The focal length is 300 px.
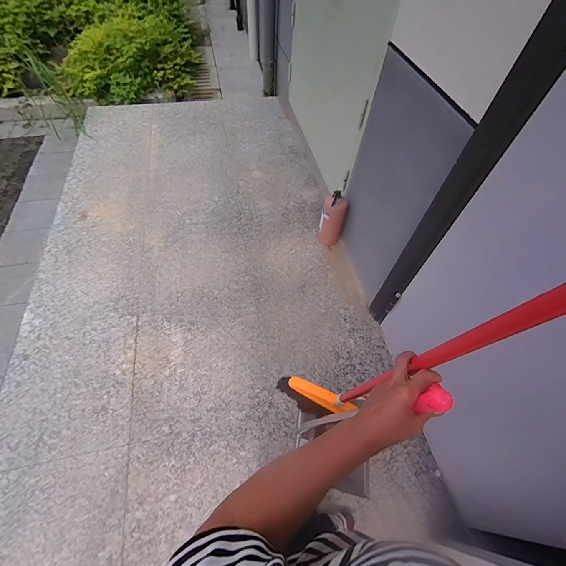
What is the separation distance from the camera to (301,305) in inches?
64.23

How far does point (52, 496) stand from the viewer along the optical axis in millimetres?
1123

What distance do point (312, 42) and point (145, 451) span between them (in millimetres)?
2490

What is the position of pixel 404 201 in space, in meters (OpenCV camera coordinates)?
(0.543, -0.362, 1.321)

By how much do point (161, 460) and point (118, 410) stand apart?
29.6cm

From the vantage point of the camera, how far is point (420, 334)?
129.1cm

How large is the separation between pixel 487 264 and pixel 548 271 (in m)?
0.152

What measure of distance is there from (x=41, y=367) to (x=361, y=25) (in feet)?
7.478

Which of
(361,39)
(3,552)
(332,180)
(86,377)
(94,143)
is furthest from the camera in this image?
(94,143)

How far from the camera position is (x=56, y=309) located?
1.544m

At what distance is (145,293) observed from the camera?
1627 mm

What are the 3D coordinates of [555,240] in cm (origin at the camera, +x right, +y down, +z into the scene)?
(66.7, -10.4, 72.4)

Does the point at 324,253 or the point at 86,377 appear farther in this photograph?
the point at 324,253

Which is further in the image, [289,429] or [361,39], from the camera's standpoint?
[361,39]

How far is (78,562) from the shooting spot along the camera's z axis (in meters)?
1.026

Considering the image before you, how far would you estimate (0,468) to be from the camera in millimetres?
1165

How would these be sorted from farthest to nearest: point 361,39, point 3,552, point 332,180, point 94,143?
point 94,143, point 332,180, point 361,39, point 3,552

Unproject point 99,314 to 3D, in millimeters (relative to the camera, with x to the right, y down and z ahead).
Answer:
(-956, 166, 1542)

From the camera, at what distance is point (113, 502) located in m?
1.124

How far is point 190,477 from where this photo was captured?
1.172 meters

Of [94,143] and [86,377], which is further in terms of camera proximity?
[94,143]

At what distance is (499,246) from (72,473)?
171.8 cm

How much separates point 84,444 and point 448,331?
155.1 centimetres
